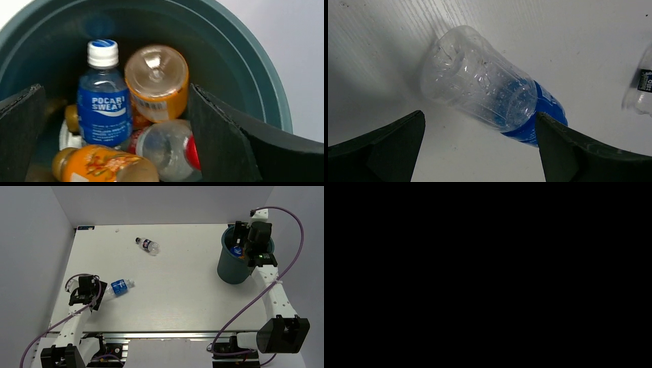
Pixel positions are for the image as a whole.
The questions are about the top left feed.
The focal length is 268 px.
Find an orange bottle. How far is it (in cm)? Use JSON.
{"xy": [156, 81], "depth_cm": 25.8}
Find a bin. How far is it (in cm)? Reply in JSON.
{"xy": [237, 57], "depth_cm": 22.9}
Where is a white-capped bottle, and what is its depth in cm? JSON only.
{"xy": [103, 98], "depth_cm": 27.2}
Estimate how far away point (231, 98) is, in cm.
24.7
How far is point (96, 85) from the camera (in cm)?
27.4
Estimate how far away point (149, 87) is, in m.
0.256
